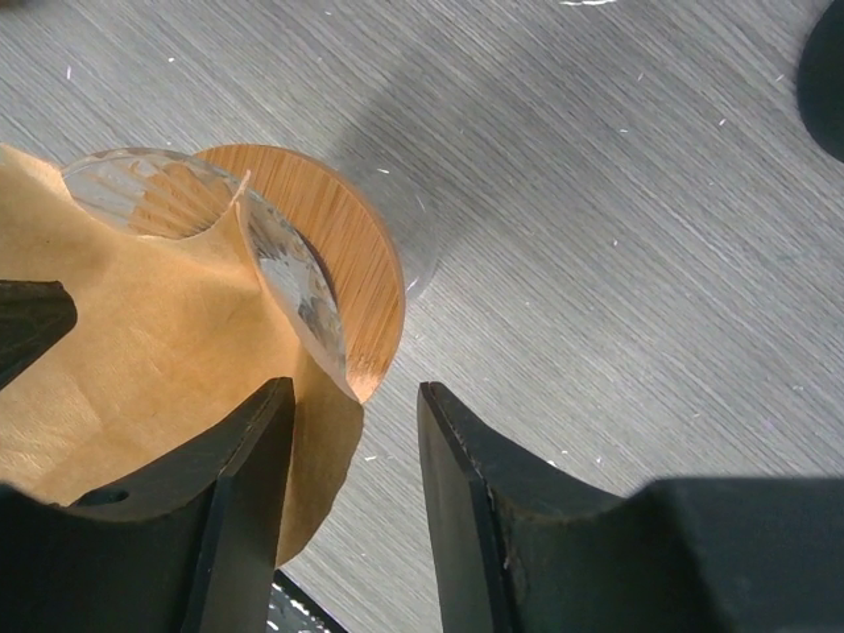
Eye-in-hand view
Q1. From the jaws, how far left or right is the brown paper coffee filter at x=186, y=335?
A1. 4.3 cm to the left.

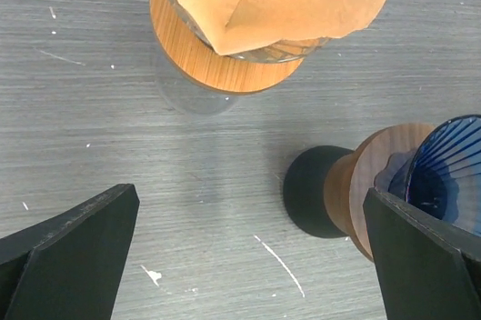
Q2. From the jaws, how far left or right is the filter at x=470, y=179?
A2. 14.0 cm to the right.

